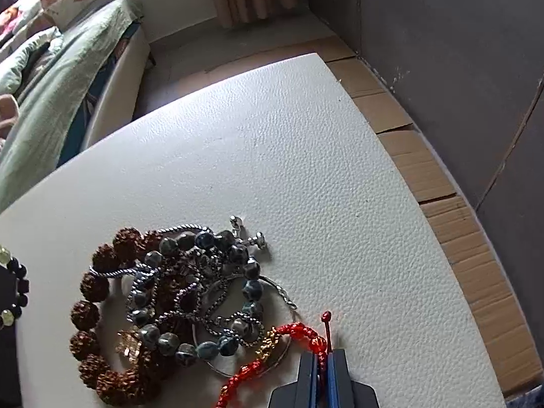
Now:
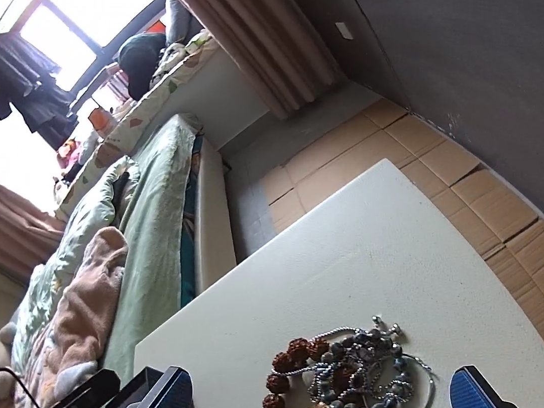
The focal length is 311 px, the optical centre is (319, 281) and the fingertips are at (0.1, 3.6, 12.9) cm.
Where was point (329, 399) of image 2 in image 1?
[141, 320]
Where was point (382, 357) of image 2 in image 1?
[231, 274]
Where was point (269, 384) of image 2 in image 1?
[83, 286]
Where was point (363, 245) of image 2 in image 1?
[250, 131]
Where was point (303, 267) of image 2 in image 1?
[168, 145]
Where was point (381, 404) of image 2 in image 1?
[213, 343]
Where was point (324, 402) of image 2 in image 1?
[135, 324]
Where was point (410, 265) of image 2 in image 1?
[301, 163]
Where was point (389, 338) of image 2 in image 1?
[244, 249]
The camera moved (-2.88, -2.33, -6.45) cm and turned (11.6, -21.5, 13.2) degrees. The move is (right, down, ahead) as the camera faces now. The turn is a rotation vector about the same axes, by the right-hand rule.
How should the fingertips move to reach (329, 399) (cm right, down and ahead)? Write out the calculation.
In image 1: (141, 320)
Lens distortion: too large to triangulate
Depth by eye ≈ 19.8 cm
Right of the camera ≈ 0.7 cm
Down from the camera ≈ 7.9 cm
From the fingertips = (right, down, depth) - fingertips = (0.7, 7.9, 19.8) - (0.1, 3.6, 12.9) = (0.6, 4.3, 6.9) cm
Between the fingers? no
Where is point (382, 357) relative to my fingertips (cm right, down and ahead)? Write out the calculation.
In image 1: (231, 274)
Lens distortion: too large to triangulate
Depth by eye ≈ 21.6 cm
Right of the camera ≈ 4.6 cm
Down from the camera ≈ 5.4 cm
From the fingertips = (right, down, depth) - fingertips = (4.6, 5.4, 21.6) - (0.1, 3.6, 12.9) = (4.5, 1.8, 8.7) cm
Between the fingers? no
